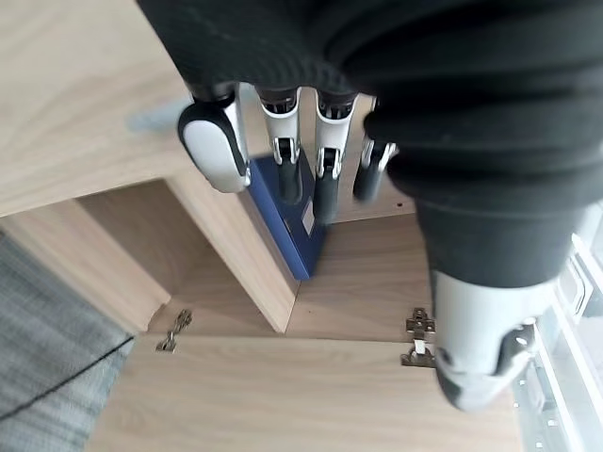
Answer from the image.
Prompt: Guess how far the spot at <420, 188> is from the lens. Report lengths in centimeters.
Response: Roughly 6.4 cm

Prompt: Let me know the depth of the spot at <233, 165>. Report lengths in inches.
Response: Roughly 4.6 in

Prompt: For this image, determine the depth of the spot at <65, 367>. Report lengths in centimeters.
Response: Roughly 62.2 cm

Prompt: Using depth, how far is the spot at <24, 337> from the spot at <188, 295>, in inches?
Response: Roughly 12.0 in

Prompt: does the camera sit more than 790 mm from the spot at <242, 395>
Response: No

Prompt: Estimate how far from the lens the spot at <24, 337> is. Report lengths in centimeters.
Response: Roughly 56.5 cm

